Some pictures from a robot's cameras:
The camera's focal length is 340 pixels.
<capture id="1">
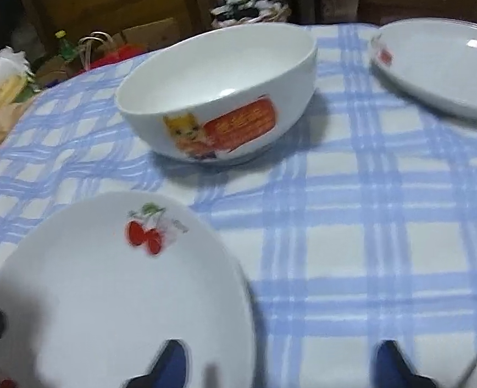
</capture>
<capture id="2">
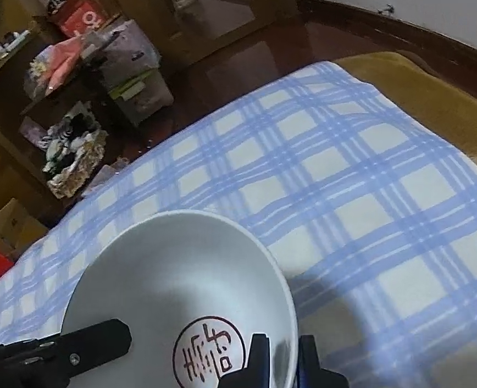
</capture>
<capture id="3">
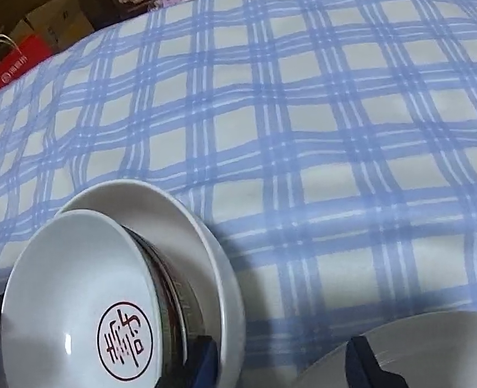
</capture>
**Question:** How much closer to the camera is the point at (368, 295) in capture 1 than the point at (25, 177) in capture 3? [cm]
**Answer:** 13.3 cm

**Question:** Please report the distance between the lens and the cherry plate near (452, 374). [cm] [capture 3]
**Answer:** 11.8 cm

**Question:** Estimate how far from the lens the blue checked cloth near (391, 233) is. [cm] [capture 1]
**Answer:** 15.3 cm

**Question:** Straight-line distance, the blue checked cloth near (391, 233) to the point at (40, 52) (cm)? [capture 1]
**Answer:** 181.0 cm

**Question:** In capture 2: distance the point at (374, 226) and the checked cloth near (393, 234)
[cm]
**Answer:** 1.3 cm

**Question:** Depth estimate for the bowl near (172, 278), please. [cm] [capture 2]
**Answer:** 16.3 cm

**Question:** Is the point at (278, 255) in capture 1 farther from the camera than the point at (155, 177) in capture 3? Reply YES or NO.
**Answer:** NO

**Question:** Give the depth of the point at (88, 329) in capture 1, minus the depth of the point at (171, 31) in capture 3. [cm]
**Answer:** -12.8 cm

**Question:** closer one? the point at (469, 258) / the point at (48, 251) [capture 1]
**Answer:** The point at (469, 258)

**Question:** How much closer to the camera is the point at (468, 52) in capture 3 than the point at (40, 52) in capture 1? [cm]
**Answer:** 118.0 cm

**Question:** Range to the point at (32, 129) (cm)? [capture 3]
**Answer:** 30.0 cm

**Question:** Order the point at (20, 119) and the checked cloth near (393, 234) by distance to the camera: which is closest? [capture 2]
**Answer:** The checked cloth near (393, 234)

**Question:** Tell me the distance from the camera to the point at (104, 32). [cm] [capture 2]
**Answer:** 137.1 cm

